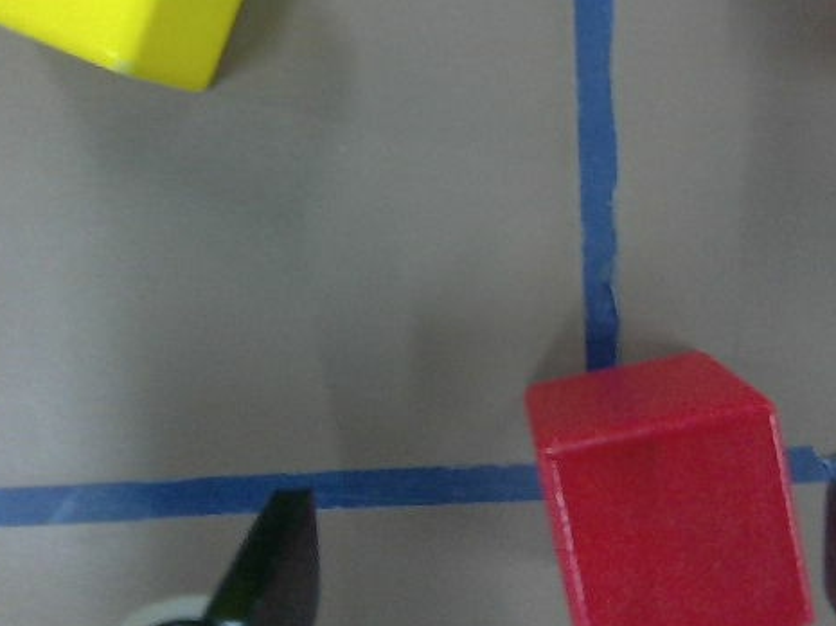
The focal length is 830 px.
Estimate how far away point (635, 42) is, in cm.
20.9
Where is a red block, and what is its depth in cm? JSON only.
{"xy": [660, 452], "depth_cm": 16.7}
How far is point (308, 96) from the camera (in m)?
0.205
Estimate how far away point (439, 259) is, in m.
0.210
